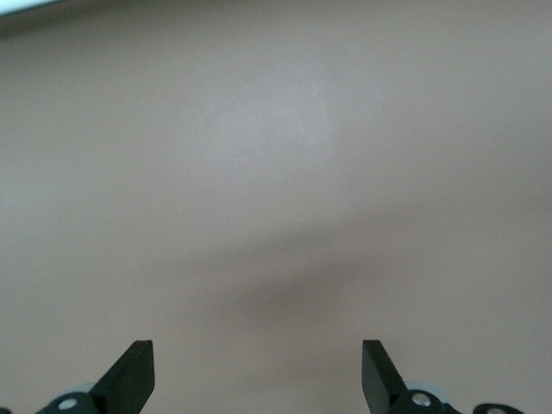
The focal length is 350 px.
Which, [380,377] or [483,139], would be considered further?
[483,139]

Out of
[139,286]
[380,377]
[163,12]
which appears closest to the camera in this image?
[380,377]

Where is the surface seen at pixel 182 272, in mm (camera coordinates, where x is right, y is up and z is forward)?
(-159, -111, 600)

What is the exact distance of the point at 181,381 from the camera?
24.54 inches

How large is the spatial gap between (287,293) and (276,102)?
0.314 metres

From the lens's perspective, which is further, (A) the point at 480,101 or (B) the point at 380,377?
(A) the point at 480,101

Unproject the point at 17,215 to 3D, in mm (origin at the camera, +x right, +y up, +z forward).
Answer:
(-427, -14, 586)

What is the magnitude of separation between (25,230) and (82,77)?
269mm

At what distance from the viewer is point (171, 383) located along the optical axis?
2.048ft

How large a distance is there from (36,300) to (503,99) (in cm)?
83.3

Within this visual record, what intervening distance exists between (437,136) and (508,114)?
0.115 meters

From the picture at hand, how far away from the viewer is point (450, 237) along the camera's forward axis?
57.5 centimetres

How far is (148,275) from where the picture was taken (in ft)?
1.976

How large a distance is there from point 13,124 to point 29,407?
487mm

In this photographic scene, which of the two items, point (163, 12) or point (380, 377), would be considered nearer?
point (380, 377)

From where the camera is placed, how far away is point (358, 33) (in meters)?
0.533

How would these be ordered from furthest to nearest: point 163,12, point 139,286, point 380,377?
point 139,286, point 163,12, point 380,377

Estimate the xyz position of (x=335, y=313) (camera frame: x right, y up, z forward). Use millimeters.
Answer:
(102, -183, 602)

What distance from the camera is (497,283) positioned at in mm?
585

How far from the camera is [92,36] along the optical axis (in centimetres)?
54.4

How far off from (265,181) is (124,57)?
0.948 feet

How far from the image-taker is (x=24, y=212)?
1.920 ft

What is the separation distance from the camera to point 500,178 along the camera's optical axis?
0.561m
